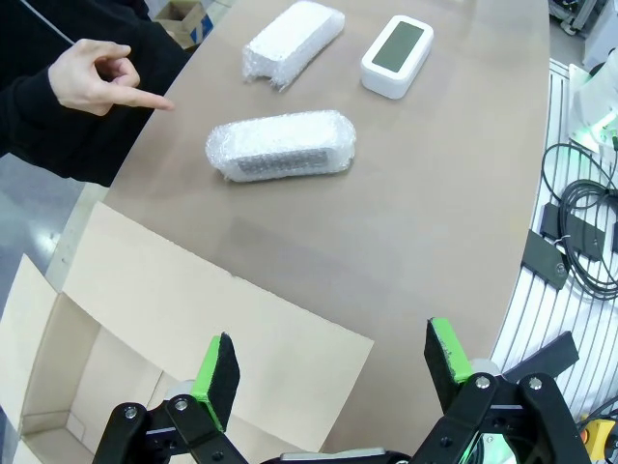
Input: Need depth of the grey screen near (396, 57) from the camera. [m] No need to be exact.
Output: 0.44m
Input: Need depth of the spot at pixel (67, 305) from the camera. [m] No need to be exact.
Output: 0.37m
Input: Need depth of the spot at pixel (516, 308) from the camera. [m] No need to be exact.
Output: 0.51m
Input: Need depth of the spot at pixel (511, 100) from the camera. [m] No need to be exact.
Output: 0.45m
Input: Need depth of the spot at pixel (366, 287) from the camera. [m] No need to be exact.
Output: 0.41m
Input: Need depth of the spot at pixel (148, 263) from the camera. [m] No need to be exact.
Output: 0.33m
